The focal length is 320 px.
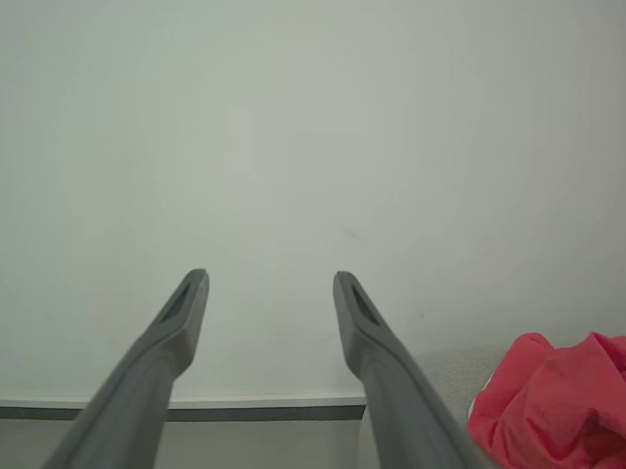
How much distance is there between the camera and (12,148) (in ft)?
1.59

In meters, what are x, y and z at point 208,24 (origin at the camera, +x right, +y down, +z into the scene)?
(-0.156, -0.317, 0.456)

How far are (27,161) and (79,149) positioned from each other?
0.11 meters

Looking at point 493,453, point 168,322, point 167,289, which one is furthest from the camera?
point 167,289

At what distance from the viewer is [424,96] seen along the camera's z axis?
0.51 meters

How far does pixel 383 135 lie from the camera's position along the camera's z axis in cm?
52.8

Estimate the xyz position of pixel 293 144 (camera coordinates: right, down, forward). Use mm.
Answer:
(-33, -147, 522)

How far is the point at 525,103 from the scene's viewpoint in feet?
1.72

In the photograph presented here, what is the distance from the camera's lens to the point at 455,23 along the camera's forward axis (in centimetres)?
48.4

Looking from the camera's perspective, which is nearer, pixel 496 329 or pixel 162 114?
pixel 162 114

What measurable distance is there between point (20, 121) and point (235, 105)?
1.233ft

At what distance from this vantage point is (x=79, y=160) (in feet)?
1.64

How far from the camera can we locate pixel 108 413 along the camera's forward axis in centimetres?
5.7

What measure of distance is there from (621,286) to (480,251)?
11.66 inches

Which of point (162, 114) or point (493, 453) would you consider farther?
point (162, 114)

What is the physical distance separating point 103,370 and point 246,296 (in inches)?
14.41

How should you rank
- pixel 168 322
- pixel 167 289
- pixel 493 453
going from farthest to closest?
pixel 167 289
pixel 493 453
pixel 168 322

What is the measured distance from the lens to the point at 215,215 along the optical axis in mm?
547

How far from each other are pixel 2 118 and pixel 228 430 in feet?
2.40

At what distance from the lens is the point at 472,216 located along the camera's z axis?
1.905ft

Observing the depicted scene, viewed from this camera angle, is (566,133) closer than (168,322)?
No

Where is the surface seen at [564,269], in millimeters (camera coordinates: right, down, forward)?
(458, 64, 623)

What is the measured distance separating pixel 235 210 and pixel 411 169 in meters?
0.31
